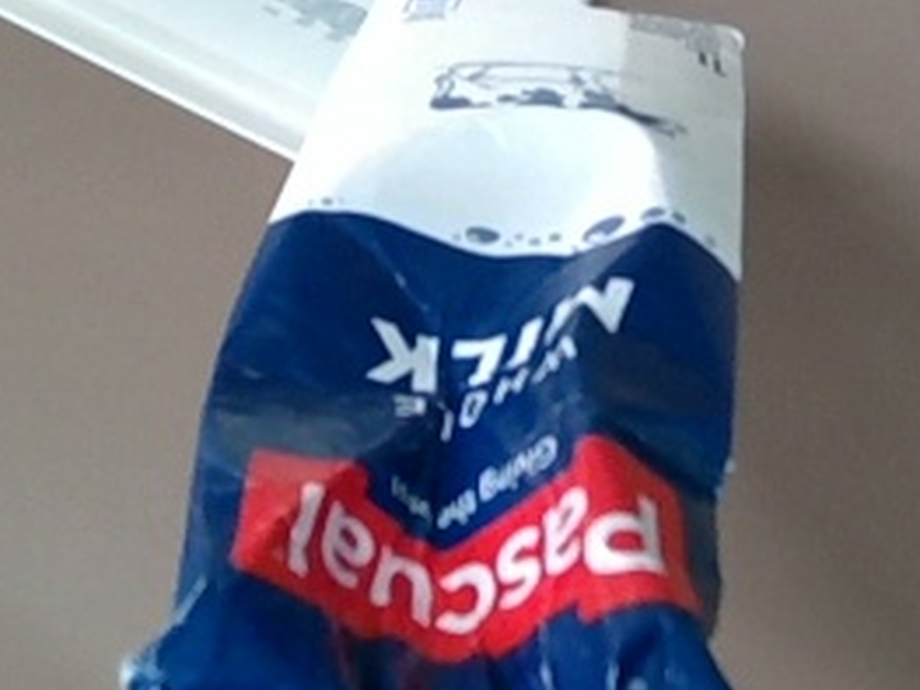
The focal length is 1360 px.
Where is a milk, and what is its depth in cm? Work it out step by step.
Pixel: (484, 443)
Edge pixels: (190, 509), (718, 509)
Apparent span = 718 − 190 = 528 px
Actual span ≈ 4.8 cm
Distance from the camera = focal length × actual span ÷ apparent span = 1360 × 4.8 ÷ 528 = 12.4 cm
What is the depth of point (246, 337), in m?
0.139
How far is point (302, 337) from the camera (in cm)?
14.0
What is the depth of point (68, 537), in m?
0.516
